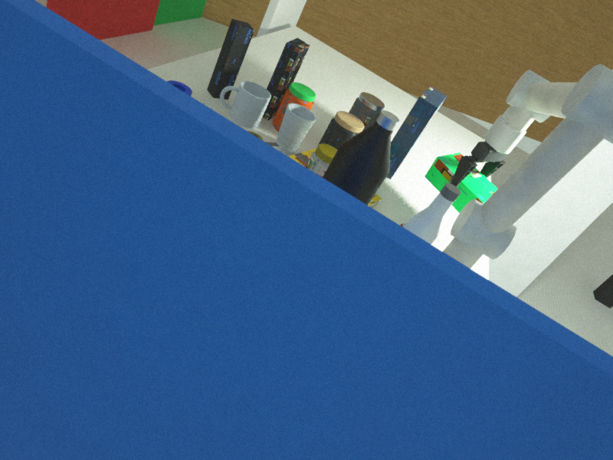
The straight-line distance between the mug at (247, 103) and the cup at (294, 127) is 13 cm.
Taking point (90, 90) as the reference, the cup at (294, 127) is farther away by 84 cm.
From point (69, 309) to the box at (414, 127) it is 102 cm.
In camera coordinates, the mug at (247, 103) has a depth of 115 cm.
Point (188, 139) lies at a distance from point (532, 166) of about 64 cm.
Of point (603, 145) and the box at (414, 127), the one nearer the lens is the box at (414, 127).
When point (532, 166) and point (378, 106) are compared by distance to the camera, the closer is point (532, 166).
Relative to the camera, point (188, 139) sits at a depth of 29 cm.
